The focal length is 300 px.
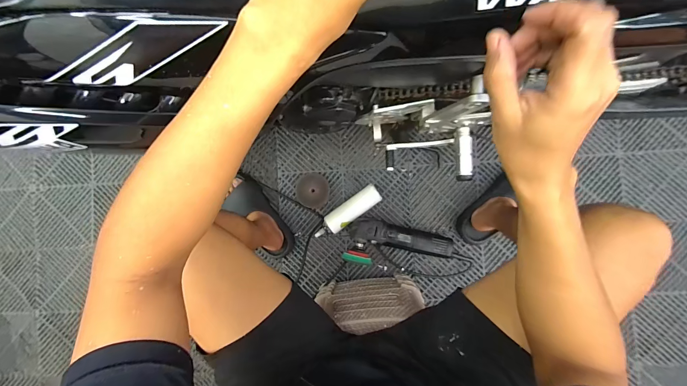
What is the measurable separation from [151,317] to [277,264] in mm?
702

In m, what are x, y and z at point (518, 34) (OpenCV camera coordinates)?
(0.124, -0.112, 0.215)

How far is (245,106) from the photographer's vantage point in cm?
21.2

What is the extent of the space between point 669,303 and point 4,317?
6.693 feet

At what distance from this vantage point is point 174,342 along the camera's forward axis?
9.16 inches

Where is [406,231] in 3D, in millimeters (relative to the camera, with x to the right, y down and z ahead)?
(173, 104, 826)

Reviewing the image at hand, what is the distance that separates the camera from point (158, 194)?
227 mm

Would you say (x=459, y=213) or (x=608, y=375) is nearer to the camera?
(x=608, y=375)

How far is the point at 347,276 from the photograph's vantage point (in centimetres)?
90.0

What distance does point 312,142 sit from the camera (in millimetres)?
924

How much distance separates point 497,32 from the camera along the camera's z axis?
21.5 cm

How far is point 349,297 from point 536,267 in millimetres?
475

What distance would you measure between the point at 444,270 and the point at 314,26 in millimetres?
821

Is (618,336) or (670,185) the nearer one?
(618,336)

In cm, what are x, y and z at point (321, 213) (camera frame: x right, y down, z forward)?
(-6.5, 6.2, 90.8)

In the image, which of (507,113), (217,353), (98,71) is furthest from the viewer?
(217,353)

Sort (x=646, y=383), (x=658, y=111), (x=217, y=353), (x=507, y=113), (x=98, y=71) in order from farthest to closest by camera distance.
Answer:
1. (x=646, y=383)
2. (x=658, y=111)
3. (x=217, y=353)
4. (x=98, y=71)
5. (x=507, y=113)

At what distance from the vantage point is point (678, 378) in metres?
0.81

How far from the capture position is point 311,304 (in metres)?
0.51

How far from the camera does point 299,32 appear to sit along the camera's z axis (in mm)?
194

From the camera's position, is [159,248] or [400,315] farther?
[400,315]

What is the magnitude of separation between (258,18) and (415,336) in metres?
0.48

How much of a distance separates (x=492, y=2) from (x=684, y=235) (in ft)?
3.43
